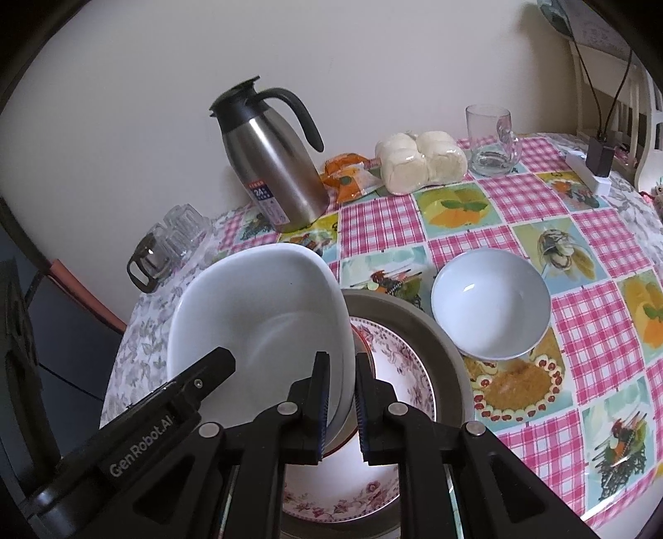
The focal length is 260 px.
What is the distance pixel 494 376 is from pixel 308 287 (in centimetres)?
19.2

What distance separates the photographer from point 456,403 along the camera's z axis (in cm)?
15.4

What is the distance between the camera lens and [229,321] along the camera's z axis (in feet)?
0.533

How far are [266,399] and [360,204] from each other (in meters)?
0.359

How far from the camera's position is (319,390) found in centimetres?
9.1

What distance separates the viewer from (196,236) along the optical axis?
0.564m

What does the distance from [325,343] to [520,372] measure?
0.626 feet

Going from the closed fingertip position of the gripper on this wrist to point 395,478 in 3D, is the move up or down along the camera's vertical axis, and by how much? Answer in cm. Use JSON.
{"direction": "down", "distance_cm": 10.0}

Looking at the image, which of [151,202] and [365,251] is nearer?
[365,251]

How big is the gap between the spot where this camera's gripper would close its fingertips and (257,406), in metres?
0.067

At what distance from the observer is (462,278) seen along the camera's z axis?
23.0cm

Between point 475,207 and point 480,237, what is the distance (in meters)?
0.061

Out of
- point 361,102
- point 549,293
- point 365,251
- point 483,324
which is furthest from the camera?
point 361,102

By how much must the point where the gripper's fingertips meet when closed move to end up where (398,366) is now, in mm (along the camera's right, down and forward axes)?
(51, 25, 73)

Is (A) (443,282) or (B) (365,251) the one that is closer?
(A) (443,282)

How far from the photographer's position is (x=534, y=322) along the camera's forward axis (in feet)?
0.577

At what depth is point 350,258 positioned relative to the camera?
1.156 ft

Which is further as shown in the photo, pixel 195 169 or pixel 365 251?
pixel 195 169

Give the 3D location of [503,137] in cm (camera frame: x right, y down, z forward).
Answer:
(26.5, -24.6, 28.3)

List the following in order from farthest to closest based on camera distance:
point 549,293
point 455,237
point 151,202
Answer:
point 151,202 → point 455,237 → point 549,293

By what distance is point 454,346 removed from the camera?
17.6 cm

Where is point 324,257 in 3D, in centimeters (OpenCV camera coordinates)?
(-1.8, -5.2, 37.7)

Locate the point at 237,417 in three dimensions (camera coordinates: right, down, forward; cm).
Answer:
(-6.1, 7.7, 13.6)

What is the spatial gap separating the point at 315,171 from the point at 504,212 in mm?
319

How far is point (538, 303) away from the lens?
0.179 metres

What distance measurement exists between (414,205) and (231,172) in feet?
1.524

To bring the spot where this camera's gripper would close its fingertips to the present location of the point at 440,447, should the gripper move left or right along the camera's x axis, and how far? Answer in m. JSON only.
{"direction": "right", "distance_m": 0.031}
